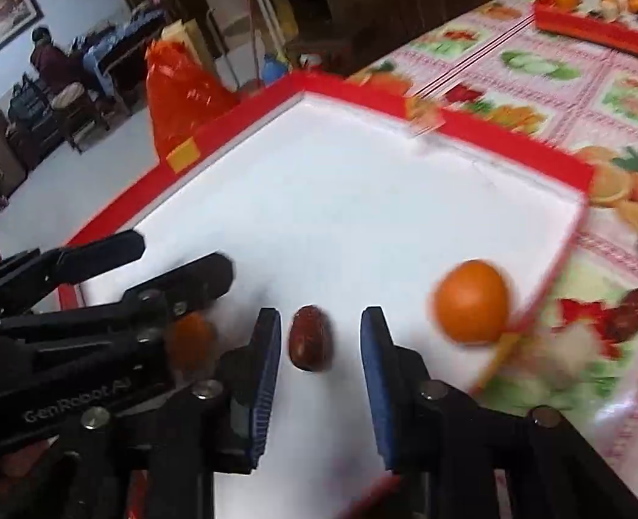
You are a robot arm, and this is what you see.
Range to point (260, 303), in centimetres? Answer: 19.1
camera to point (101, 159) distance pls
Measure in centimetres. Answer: 254.9
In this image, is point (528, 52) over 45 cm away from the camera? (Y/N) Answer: N
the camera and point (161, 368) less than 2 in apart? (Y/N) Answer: N
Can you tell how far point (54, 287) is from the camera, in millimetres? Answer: 154
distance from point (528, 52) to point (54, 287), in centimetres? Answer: 43.9
